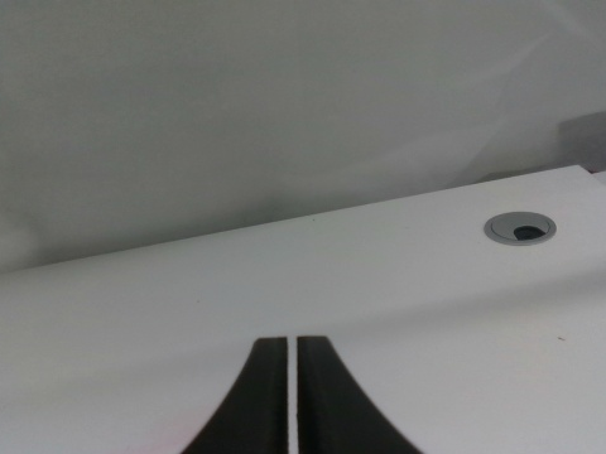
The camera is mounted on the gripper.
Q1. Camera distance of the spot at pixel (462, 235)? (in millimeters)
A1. Around 516 mm.

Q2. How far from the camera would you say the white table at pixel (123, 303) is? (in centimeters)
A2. Around 50.0 cm.

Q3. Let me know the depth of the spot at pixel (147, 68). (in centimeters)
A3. Around 52.4 cm.

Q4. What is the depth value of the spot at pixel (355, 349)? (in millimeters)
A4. Around 399 mm.

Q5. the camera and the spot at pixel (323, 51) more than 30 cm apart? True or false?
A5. True.

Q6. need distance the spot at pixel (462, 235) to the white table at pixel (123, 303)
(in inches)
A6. Around 12.1 in.

